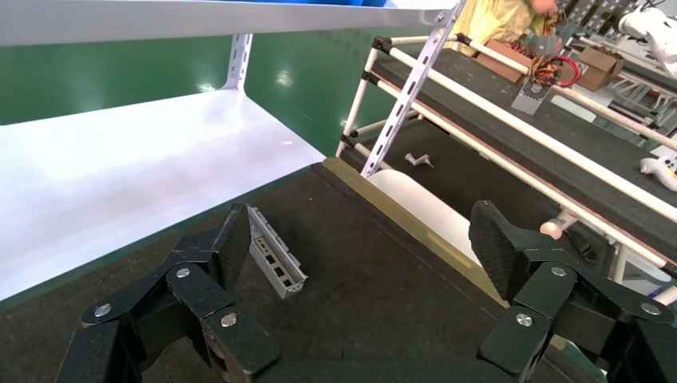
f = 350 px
<question>Is the gap between the camera and the container at 275,257 smaller than 84 cm?</question>
<answer>Yes</answer>
<question>Of pixel 160,232 and pixel 638,214, is the latter farther from the camera?</question>
<answer>Yes</answer>
<question>does pixel 236,21 exceed 10 cm in distance from the camera</question>
<answer>Yes</answer>
<question>what depth is pixel 292,307 at</question>
<answer>38.4 cm</answer>
<question>How much distance separates the camera from pixel 140,318?</question>
<answer>9.5 cm</answer>
<question>In this picture, how far from the camera is pixel 103,253?</question>
<answer>49.0 cm</answer>
<question>What distance separates pixel 558,233 from the camera?</question>
<answer>134.8 cm</answer>
<question>What is the true 3D distance from the container at 275,257 to pixel 140,318?</question>
<answer>32.9 cm</answer>
